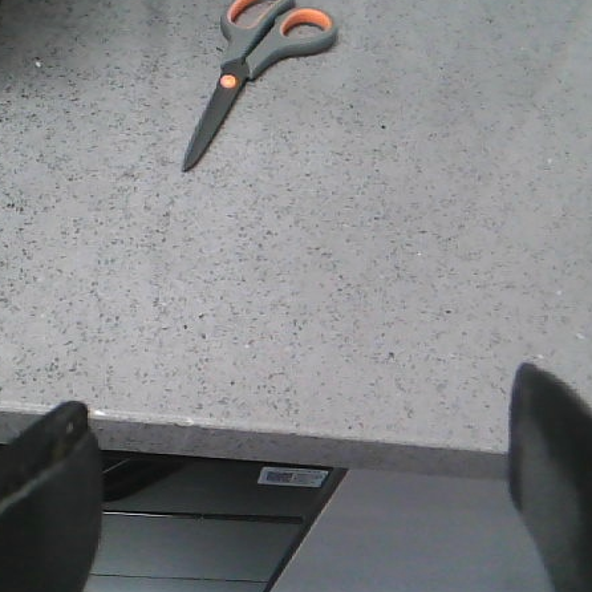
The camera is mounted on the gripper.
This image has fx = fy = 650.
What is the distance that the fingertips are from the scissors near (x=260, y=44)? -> 37.9 centimeters.
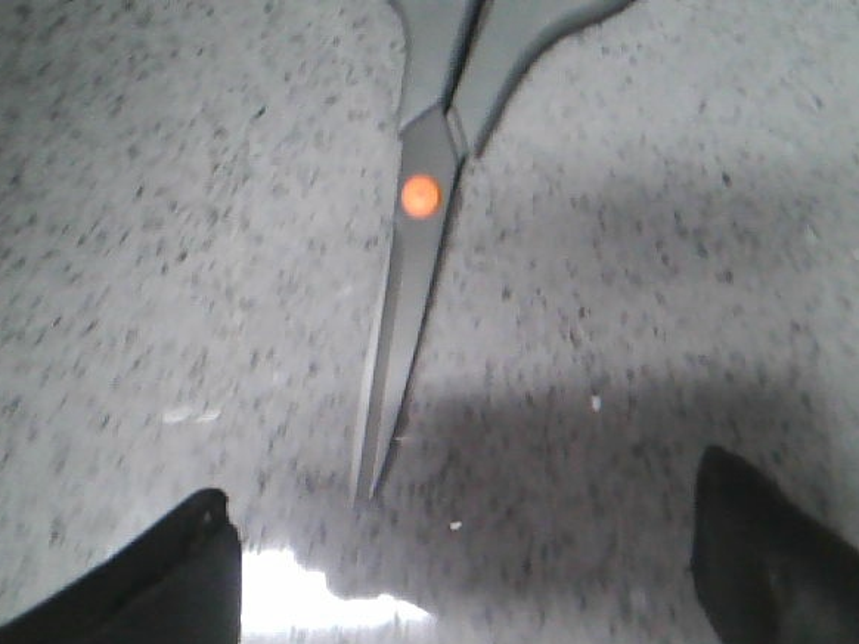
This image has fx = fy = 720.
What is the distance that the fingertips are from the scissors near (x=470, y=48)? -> 14.2 centimeters.
